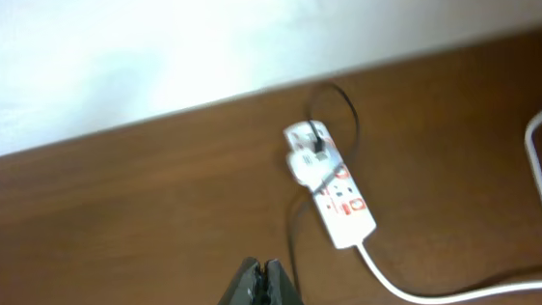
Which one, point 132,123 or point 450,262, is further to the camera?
point 132,123

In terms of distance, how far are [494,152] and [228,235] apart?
1.426 ft

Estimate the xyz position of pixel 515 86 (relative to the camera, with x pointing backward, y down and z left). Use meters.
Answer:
(-0.540, -0.113, -0.417)

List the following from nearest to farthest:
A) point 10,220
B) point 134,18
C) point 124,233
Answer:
1. point 134,18
2. point 124,233
3. point 10,220

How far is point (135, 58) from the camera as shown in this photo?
48.2cm

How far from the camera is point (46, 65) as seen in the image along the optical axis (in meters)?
0.46

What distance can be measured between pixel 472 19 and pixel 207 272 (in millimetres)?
605

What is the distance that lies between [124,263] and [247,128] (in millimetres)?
302

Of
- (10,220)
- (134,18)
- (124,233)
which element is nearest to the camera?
(134,18)

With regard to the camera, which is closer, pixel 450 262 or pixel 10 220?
pixel 450 262

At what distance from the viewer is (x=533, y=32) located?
1.925 ft

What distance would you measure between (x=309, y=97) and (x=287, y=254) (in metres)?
0.28

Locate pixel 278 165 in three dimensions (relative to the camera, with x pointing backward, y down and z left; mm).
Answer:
(-530, 22, -12)

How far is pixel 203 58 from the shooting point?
50.7 cm

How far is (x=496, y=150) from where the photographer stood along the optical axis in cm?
49.4

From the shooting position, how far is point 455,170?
488 mm

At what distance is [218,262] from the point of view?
46.9cm

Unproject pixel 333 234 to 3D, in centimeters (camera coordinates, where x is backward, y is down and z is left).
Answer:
(-44.2, 11.5, -8.8)

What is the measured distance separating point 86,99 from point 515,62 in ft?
2.49

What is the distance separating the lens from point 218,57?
511 millimetres

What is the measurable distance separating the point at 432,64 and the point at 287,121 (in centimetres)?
28.8

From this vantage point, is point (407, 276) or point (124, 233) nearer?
point (407, 276)

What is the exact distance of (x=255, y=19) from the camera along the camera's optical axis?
0.47 meters
